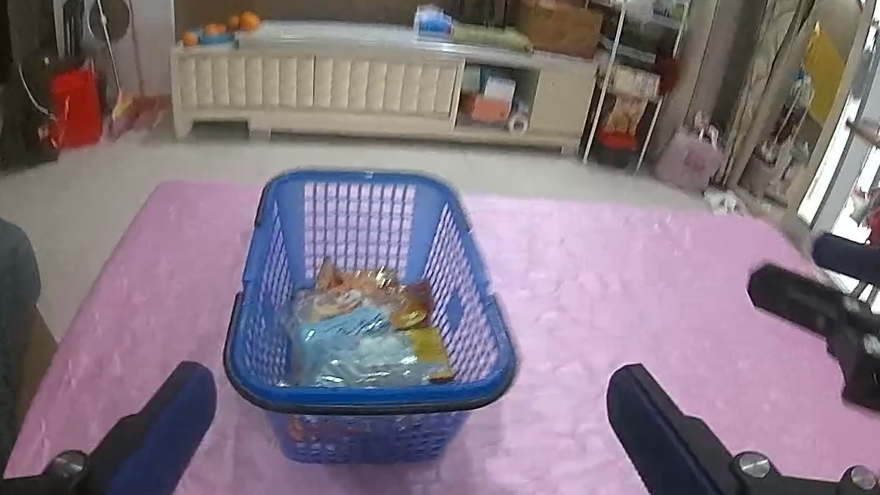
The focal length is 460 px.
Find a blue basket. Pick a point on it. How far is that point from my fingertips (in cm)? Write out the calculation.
Where the fingertips would meet: pixel (407, 348), depth ≈ 13.1 cm
Blue basket: pixel (365, 221), depth ≈ 47.0 cm
Ahead = object depth - fingertip depth = 47.0 - 13.1 = 33.9 cm
Right of the fingertips ≈ -4.4 cm
Down from the fingertips ≈ -4.1 cm
Straight-line distance = √(ahead² + right² + down²) = √(33.9² + (-4.4)² + (-4.1)²) = 34.4 cm
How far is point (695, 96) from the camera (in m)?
1.744
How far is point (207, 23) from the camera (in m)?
1.791
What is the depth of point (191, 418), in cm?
9.7
